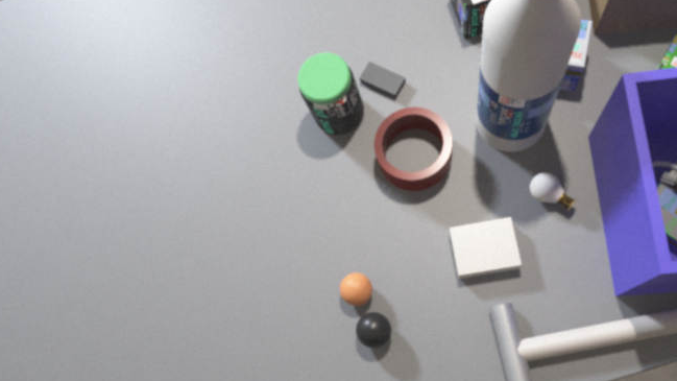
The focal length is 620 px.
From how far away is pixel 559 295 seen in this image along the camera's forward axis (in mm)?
728

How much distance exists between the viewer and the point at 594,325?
0.712m

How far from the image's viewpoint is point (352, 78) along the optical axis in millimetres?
755

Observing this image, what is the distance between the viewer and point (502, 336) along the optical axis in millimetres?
704

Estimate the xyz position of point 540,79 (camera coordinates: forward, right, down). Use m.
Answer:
(0.601, 0.196, -0.107)

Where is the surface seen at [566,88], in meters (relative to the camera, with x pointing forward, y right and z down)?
(0.792, 0.292, -0.130)

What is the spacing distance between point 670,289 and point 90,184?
29.87 inches

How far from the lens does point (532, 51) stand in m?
0.560

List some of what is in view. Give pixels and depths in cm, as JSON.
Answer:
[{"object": "jar", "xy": [331, 93], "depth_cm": 73.5}, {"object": "block", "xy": [382, 79], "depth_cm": 83.4}, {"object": "box", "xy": [485, 247], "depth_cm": 73.6}, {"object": "ball", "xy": [373, 330], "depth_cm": 71.4}]

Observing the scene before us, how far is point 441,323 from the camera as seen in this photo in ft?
2.441

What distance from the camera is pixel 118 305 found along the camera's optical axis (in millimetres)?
826

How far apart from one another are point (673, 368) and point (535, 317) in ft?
3.270

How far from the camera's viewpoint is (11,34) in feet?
3.242
